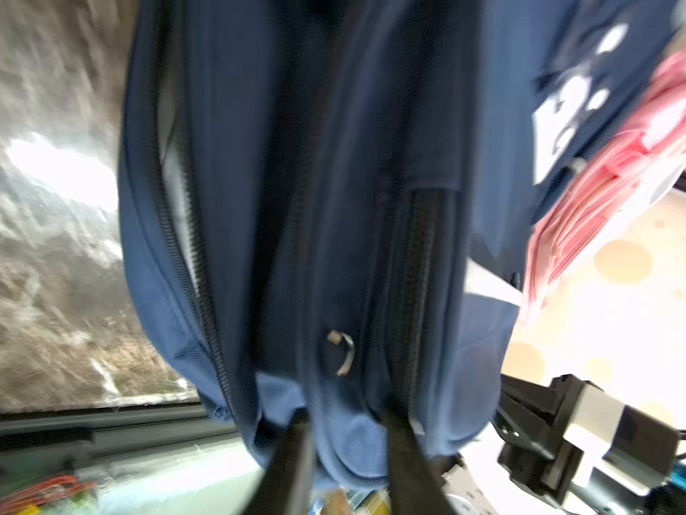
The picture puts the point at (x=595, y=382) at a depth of 0.664 metres.
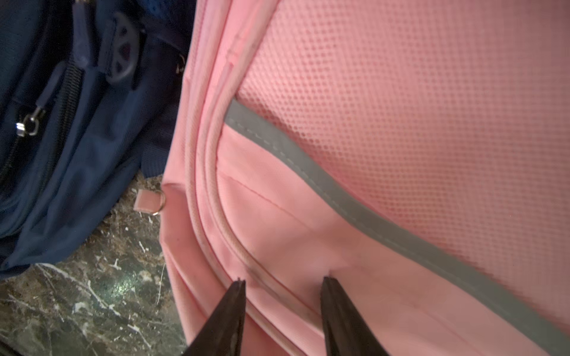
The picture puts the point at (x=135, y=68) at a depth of 0.110 metres.
